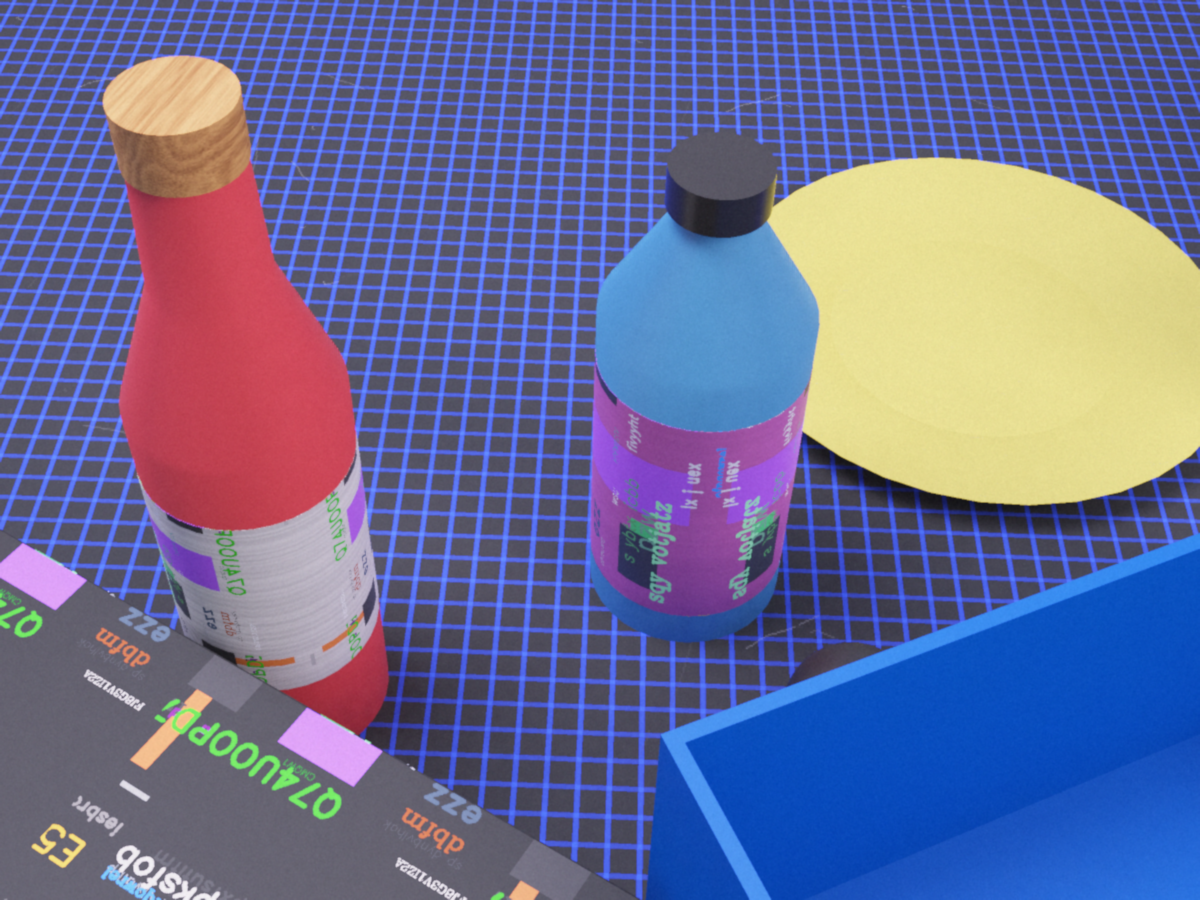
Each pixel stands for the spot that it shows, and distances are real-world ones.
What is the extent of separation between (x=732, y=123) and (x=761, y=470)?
300 mm

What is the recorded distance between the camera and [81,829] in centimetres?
41.5

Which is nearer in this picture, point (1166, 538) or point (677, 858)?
point (677, 858)

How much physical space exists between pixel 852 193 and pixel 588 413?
0.165 metres

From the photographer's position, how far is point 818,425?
0.587 meters

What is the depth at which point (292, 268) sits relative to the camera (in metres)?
0.661

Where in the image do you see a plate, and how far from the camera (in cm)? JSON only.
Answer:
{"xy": [994, 331], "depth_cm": 63.8}

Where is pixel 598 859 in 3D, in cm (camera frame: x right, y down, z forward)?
(0.0, 12.5, 48.2)

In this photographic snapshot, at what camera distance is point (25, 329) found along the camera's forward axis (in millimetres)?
633

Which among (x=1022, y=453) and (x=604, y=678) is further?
(x=1022, y=453)

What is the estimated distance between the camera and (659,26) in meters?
0.788

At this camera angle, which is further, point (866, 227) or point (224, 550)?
point (866, 227)

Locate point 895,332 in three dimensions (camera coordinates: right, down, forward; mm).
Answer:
(119, -47, 637)

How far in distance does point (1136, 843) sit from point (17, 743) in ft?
1.083

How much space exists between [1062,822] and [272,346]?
282 millimetres

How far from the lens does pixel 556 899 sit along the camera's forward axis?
40.5 centimetres

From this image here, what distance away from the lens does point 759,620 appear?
0.544 m

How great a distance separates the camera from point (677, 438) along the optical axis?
0.464 m
